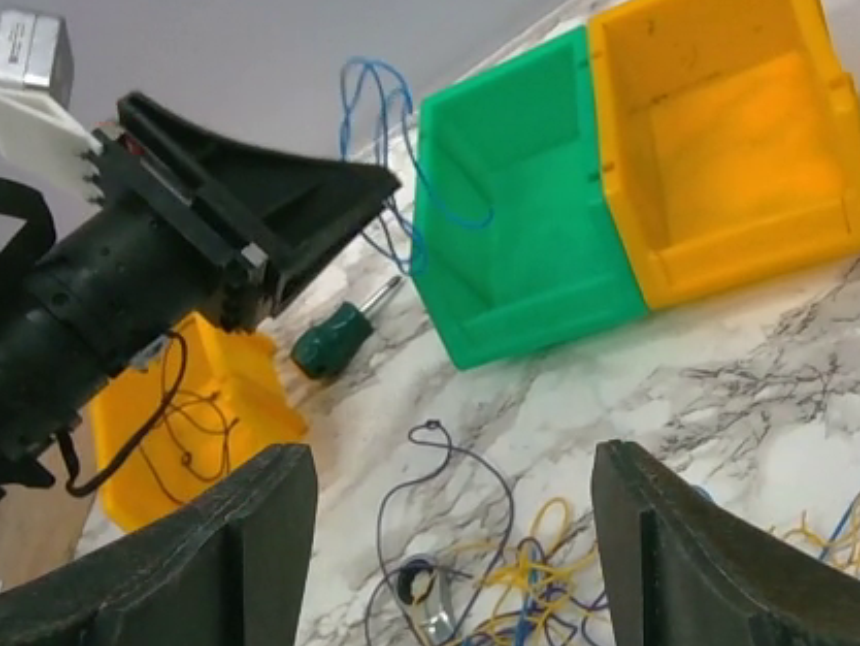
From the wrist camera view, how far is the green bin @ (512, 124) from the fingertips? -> 430 millimeters
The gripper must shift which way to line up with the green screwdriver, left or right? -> left
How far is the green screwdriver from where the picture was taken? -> 561 millimeters
